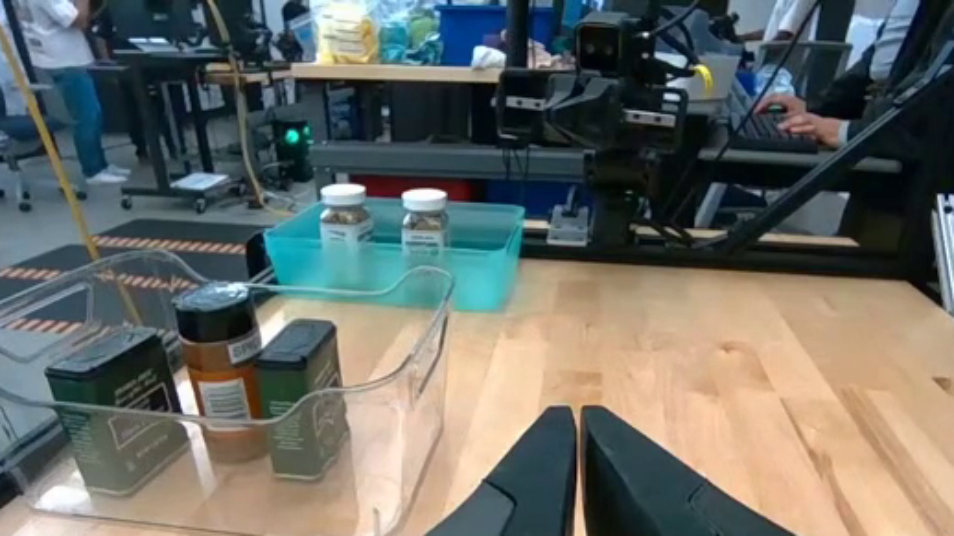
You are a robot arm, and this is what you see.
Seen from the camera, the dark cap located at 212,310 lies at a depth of 34.3 centimeters.
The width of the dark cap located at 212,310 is 4.2 centimeters.
